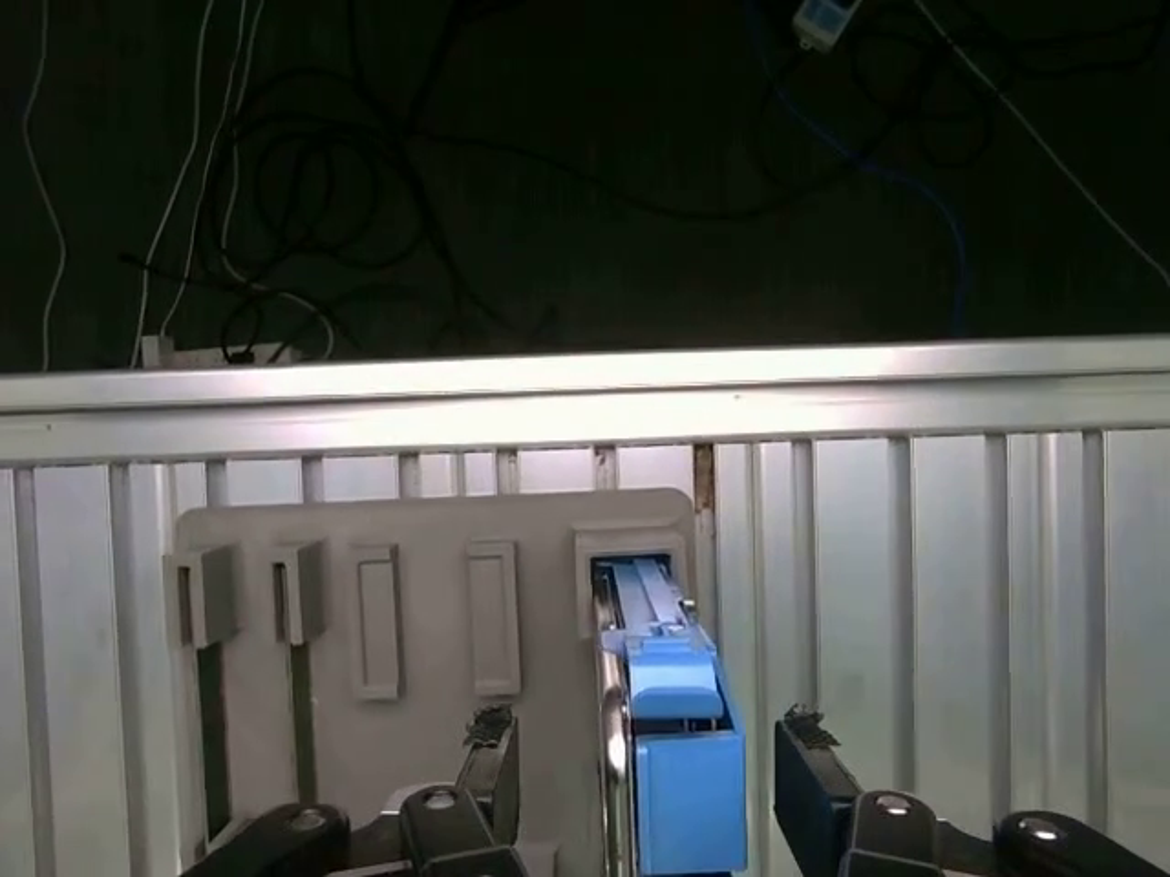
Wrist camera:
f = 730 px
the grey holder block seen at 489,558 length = 0.059 m
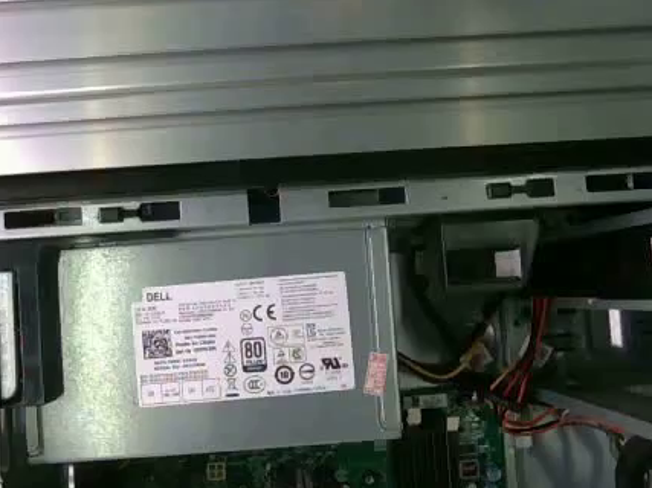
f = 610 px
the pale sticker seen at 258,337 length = 0.077 m
